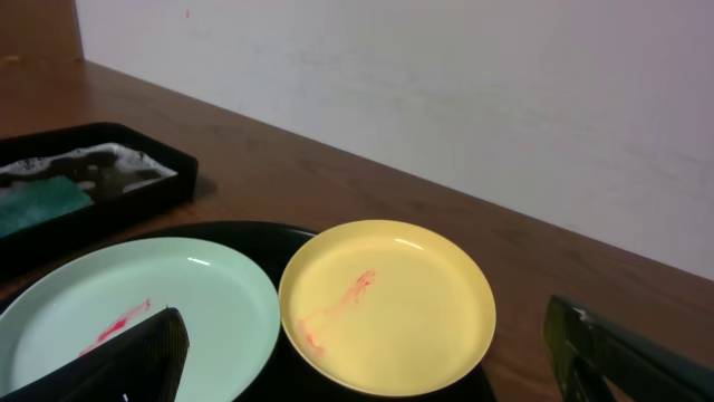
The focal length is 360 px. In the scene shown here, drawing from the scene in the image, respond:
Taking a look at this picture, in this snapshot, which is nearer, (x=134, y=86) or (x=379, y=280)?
(x=379, y=280)

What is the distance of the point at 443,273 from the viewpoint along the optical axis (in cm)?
34.7

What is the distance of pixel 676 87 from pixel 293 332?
0.539m

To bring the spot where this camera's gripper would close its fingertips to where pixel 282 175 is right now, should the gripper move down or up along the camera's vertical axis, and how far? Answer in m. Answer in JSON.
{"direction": "up", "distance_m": 0.070}

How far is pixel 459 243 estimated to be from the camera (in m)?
0.468

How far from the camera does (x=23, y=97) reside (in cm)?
61.5

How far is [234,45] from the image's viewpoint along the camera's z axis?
68.1 cm

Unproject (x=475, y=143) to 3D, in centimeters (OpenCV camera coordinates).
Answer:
(19.2, -8.8, 56.7)

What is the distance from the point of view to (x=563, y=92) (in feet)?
1.619

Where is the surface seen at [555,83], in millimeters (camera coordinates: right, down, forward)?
(277, -160, 494)

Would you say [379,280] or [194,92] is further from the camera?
[194,92]

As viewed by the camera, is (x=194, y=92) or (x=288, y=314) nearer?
(x=288, y=314)

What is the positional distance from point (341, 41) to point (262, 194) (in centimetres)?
29.4

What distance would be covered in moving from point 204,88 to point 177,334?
76.0 cm

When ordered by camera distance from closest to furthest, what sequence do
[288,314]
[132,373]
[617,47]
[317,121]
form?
[132,373]
[288,314]
[617,47]
[317,121]

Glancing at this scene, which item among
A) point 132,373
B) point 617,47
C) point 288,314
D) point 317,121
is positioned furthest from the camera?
point 317,121

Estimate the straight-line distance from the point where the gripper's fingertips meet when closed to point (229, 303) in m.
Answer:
0.240

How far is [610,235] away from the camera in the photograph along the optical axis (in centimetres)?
54.0

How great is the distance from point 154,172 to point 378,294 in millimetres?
326

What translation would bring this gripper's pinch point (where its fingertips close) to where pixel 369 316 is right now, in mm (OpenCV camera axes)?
(14, 64, 212)

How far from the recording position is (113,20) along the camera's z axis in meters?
0.786

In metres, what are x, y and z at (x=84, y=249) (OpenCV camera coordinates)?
(-0.255, 0.047, 0.339)

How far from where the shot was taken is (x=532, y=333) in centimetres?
35.3

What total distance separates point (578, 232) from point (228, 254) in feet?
1.690

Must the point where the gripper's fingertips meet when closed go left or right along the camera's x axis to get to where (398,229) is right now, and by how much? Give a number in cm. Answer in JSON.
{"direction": "right", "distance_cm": 4.7}

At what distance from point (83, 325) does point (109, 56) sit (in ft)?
2.635

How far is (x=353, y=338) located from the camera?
0.950 feet
